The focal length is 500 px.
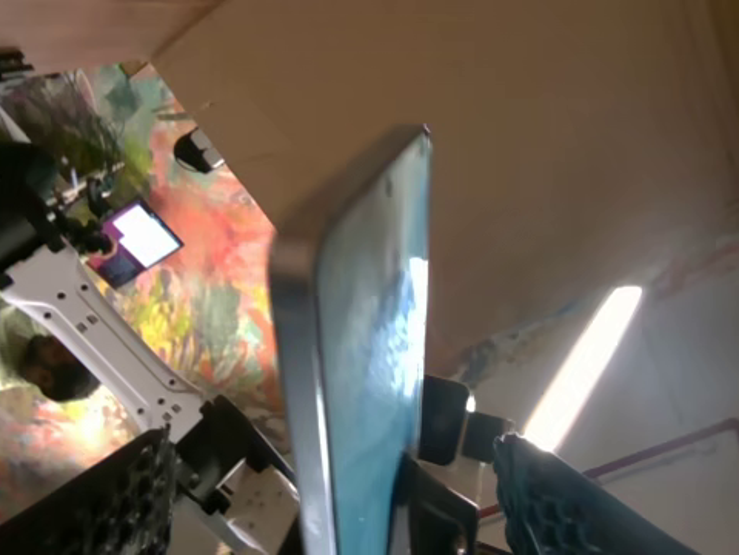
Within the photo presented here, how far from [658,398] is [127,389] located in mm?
2878

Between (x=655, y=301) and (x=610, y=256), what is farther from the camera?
(x=655, y=301)

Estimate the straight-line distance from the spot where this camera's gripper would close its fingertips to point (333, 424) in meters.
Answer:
0.01

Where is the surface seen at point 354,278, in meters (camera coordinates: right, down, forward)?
(-0.003, 0.000, 0.084)

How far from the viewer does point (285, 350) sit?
7.4 cm

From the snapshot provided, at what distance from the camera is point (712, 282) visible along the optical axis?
2.60 m

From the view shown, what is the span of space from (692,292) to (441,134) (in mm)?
2343

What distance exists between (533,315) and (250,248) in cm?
189.5

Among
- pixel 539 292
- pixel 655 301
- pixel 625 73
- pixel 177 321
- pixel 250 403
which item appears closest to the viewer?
pixel 625 73

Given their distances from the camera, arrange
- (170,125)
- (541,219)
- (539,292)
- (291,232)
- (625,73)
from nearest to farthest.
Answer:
(291,232) < (625,73) < (541,219) < (539,292) < (170,125)

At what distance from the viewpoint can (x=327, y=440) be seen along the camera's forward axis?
0.277ft

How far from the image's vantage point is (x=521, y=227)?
932 mm

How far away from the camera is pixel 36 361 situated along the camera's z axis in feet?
5.24

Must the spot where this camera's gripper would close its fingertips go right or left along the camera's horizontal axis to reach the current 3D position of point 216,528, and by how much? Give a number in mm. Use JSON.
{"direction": "left", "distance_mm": 132}

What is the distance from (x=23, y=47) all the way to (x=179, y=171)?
79.66 inches

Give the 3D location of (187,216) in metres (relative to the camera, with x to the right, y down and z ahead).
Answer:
(-0.929, -0.309, 2.496)

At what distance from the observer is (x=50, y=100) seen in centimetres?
210.4

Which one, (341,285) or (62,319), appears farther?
(62,319)

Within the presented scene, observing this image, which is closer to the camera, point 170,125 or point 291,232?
point 291,232

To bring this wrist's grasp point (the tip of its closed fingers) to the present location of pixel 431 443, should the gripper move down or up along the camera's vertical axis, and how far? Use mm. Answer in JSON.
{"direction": "down", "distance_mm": 48}

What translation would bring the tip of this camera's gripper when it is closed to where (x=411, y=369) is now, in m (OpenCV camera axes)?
(0.018, -0.007, 0.055)

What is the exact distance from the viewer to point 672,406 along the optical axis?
2.66 m

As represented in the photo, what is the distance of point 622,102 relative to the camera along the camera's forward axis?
0.83 m

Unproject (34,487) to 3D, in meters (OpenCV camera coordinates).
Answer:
(-2.049, 1.286, 2.929)

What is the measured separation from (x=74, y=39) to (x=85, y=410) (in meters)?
2.69

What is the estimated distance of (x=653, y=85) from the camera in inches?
31.95

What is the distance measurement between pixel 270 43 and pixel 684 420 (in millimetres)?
2816
